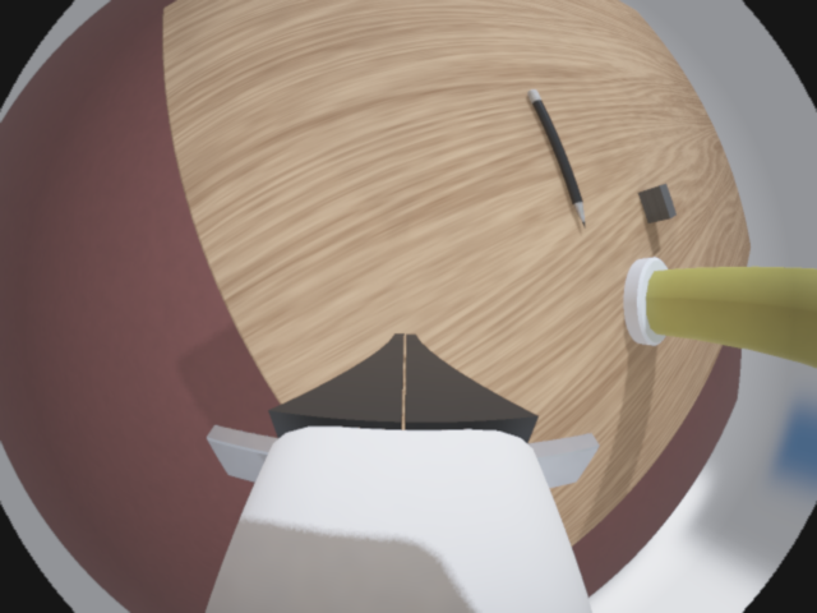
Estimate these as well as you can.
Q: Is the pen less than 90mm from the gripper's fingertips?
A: No
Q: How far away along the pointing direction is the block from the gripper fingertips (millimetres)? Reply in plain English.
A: 113mm along the approach axis.
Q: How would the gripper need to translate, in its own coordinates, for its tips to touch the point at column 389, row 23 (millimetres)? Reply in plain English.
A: 15mm left, 242mm up and 131mm forward in the gripper frame.
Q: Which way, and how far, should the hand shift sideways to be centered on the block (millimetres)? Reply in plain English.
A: Probably 268mm right.
